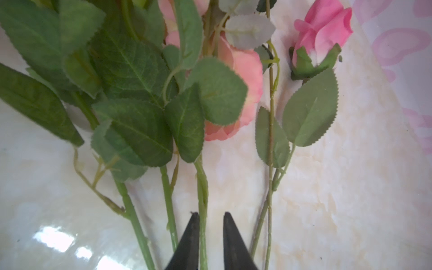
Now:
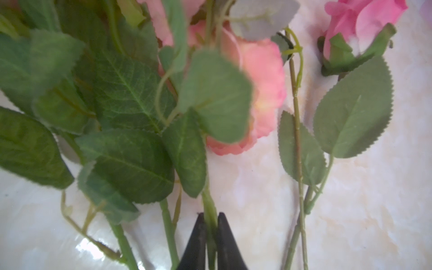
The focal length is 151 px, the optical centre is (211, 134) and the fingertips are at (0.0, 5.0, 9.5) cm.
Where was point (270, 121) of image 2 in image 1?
[250, 113]
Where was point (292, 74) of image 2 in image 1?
[270, 79]
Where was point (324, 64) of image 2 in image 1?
[292, 69]
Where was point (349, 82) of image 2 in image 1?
[310, 87]
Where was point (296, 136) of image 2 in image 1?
[270, 131]
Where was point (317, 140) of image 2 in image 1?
[284, 132]
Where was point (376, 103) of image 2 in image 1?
[326, 105]
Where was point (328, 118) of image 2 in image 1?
[293, 114]
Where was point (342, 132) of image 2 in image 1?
[302, 126]
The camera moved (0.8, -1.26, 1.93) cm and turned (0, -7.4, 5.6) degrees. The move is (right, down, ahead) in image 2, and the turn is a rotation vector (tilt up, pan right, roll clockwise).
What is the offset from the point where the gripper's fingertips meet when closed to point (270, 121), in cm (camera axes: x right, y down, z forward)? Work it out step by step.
Match in image 1: (250, 113)
Lens distortion: small, but non-square pixels can throw off triangulation
Depth ≈ 8.0 cm
Right of the camera = (x - centre x) * depth / focal length = (270 - 211) * 8.0 / 151 = 3.1 cm
Down from the camera = (y - centre y) * depth / focal length = (121 - 134) * 8.0 / 151 = -0.7 cm
From the fingertips = (right, down, depth) - fingertips = (3.1, -0.7, 8.0) - (0.0, 5.0, 9.5) = (3.1, -5.7, -1.5) cm
Between the fingers? no
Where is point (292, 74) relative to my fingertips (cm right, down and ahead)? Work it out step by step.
Match in image 1: (270, 79)
Lens distortion: small
Corrected for the turn = (270, 79) rotated by (0, 7.4, -5.6) degrees = (288, 69)
Disparity in y = 69 - 74 = -5 px, too small to triangulate
Depth ≈ 13.1 cm
Right of the camera ≈ 7.0 cm
Down from the camera ≈ -4.8 cm
From the fingertips = (right, down, depth) - fingertips = (7.0, -4.8, 13.1) - (0.0, 5.0, 9.5) = (7.0, -9.8, 3.6) cm
Between the fingers? no
